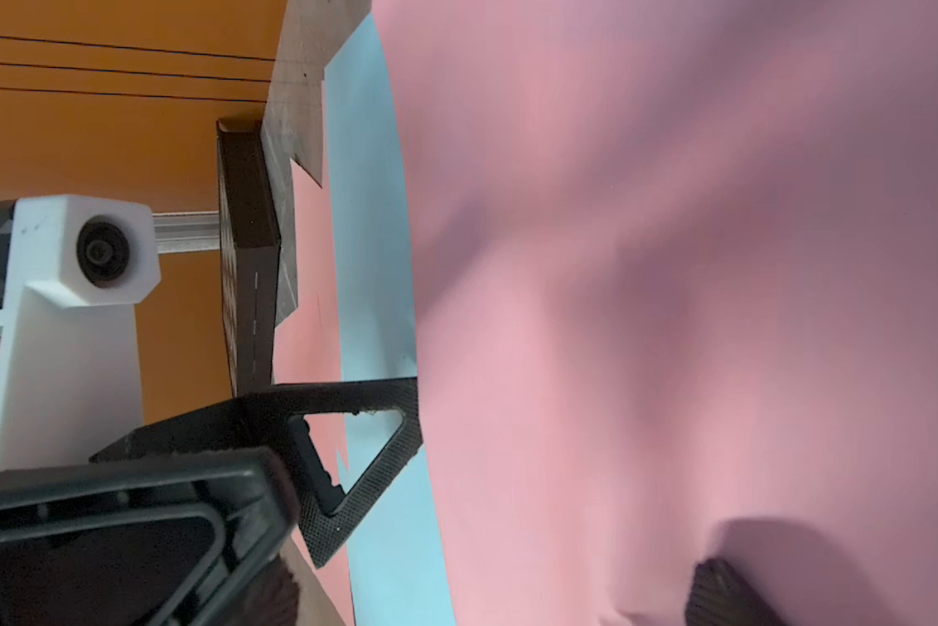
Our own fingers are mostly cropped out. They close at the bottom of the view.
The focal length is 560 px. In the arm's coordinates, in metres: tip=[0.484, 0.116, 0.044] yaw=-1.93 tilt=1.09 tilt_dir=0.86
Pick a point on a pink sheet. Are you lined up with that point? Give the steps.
Pink sheet: at (846, 71)
Going straight down, the gripper lands at: (648, 531)
Offset right in the picture ~ 0.032 m
Offset up in the picture ~ 0.078 m
Picture right, in the arm's axes = (cos(yaw), sin(yaw)) = (cos(-1.93), sin(-1.93)) = (-0.352, -0.936)
Picture up, in the arm's axes = (-sin(yaw), cos(yaw)) = (0.936, -0.352)
Move = offset right * picture right + offset up * picture up = 0.032 * (-0.352, -0.936) + 0.078 * (0.936, -0.352) = (0.062, -0.057) m
Goal = tip + move = (0.484, 0.116) + (0.062, -0.057) = (0.546, 0.059) m
Distance to move = sqrt(0.062**2 + (-0.057)**2) = 0.084 m
Lined up (within 0.02 m)? 0.084 >= 0.02, so no
